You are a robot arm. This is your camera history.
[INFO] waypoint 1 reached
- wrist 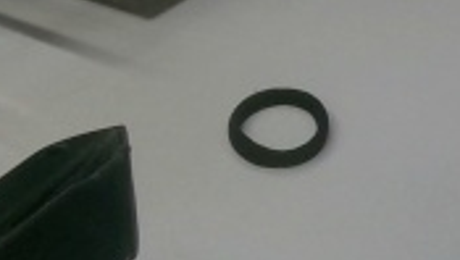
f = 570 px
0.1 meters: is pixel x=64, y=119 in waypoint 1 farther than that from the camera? yes
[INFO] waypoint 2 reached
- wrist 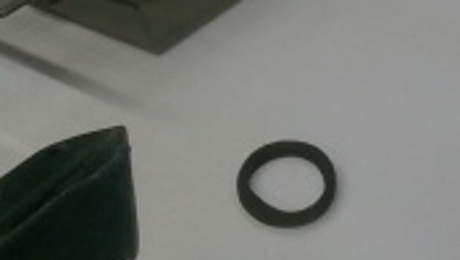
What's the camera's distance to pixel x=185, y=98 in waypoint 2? Its depth is about 0.335 meters.
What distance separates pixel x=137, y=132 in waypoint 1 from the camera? Its depth is about 0.286 meters.
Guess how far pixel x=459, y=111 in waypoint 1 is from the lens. Around 0.247 meters.
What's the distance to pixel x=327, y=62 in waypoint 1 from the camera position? The depth is 0.298 meters.
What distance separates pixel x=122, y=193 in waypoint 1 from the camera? About 0.085 meters from the camera.
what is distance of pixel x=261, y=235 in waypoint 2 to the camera About 0.249 meters from the camera.
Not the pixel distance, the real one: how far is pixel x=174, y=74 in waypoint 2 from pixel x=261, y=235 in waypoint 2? That's roughly 0.140 meters.
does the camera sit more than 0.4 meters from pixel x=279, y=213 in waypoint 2 no
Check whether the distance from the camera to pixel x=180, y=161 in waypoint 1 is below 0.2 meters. no
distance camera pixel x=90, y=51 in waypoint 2 Roughly 0.398 meters from the viewpoint.
